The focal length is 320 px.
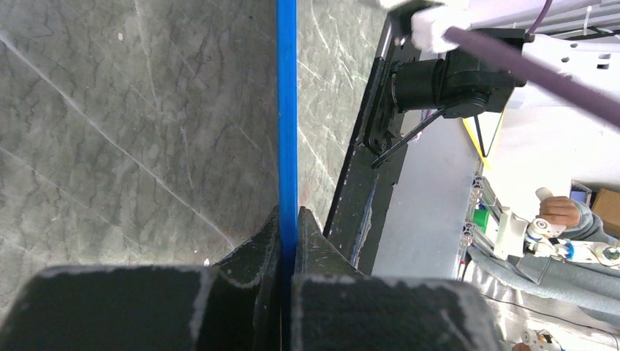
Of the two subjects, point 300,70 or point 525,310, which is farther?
point 525,310

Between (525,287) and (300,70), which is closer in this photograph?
(300,70)

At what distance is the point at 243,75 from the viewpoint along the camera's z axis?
0.262 m

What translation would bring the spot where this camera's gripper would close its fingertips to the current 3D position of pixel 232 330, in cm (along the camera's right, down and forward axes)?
(-0.5, 0.5, -10.4)

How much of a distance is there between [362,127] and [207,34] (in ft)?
0.717

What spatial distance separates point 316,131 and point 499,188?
0.791 meters

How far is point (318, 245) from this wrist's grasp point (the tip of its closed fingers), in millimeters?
54

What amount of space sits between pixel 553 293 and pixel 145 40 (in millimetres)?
1158

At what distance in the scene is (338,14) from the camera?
0.343 m

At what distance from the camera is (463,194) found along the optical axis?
2.363 ft

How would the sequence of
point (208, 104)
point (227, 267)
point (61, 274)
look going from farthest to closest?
point (208, 104) → point (227, 267) → point (61, 274)

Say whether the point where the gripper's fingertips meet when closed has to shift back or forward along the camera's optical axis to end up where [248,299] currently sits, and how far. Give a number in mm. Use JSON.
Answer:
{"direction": "back", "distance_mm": 105}

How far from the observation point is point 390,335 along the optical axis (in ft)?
0.099

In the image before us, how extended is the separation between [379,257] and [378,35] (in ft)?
0.999

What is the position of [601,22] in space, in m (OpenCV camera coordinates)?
(0.494, -0.262, 0.530)

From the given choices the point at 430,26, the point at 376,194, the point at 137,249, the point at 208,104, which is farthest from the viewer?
the point at 376,194

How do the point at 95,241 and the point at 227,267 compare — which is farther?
the point at 95,241

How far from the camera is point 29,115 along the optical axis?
0.549 feet

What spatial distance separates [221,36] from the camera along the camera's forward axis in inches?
9.62

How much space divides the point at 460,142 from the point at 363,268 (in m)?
0.403

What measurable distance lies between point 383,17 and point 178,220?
0.354 meters

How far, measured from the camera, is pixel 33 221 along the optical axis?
0.173m

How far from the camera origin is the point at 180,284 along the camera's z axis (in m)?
0.033

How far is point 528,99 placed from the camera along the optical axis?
323mm

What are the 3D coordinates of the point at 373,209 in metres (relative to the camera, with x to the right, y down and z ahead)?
(0.087, 0.043, 0.427)

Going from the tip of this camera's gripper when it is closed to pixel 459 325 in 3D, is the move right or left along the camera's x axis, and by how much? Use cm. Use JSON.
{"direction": "right", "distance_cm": 2.1}

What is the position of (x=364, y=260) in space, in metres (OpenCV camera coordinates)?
(0.074, 0.111, 0.423)
